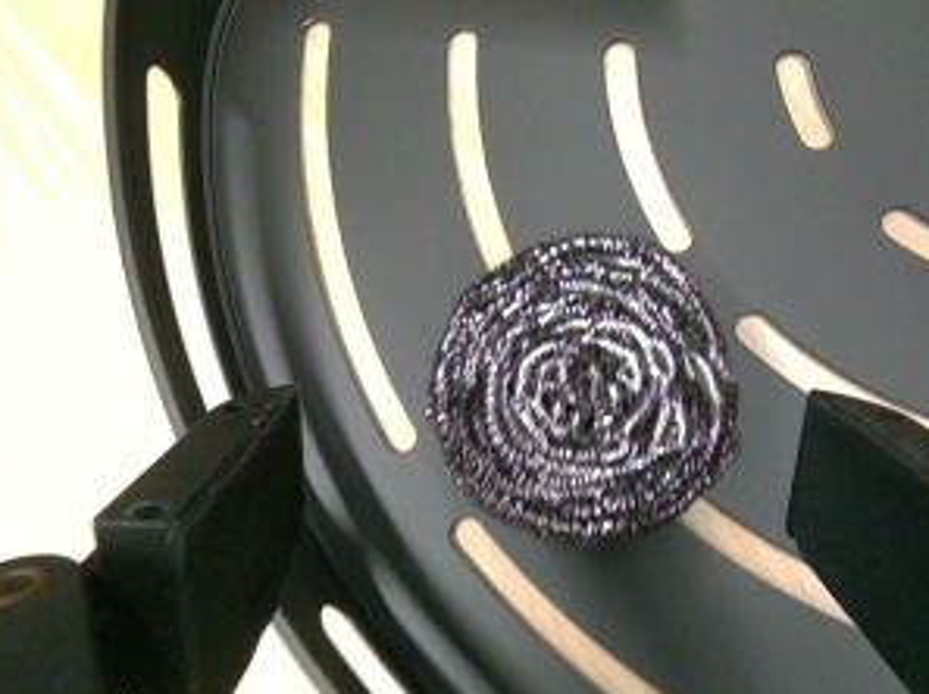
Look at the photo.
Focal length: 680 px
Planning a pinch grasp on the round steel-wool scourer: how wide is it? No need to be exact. 5 cm
